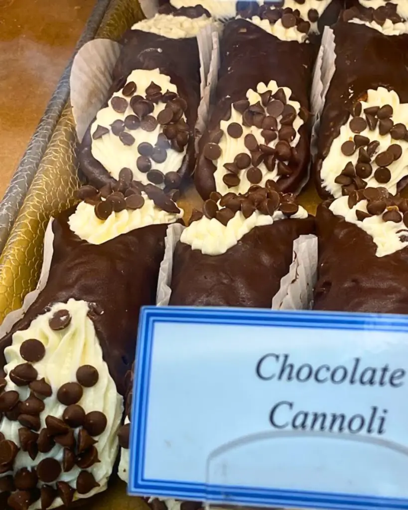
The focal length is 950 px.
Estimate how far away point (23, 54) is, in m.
0.459
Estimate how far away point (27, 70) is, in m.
0.453
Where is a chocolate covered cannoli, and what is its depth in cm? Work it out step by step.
Pixel: (257, 112)
Endpoints: (242, 192), (291, 15)
Apparent size = √((291 − 242)² + (192 − 15)²) = 184 px
Real size ≈ 7.8 cm
Depth = focal length × real size ÷ apparent size = 950 × 7.8 ÷ 184 = 40.3 cm
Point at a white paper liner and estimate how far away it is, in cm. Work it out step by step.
Pixel: (289, 283)
Endpoints: (160, 266), (315, 277)
Apparent size = √((315 − 160)² + (277 − 266)²) = 155 px
Real size ≈ 5.7 cm
Depth = focal length × real size ÷ apparent size = 950 × 5.7 ÷ 155 = 34.9 cm
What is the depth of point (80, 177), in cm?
41.2
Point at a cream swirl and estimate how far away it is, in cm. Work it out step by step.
Pixel: (229, 232)
Endpoints: (181, 241), (305, 211)
Apparent size = √((305 − 181)² + (241 − 211)²) = 128 px
Real size ≈ 4.7 cm
Depth = focal length × real size ÷ apparent size = 950 × 4.7 ÷ 128 = 34.9 cm
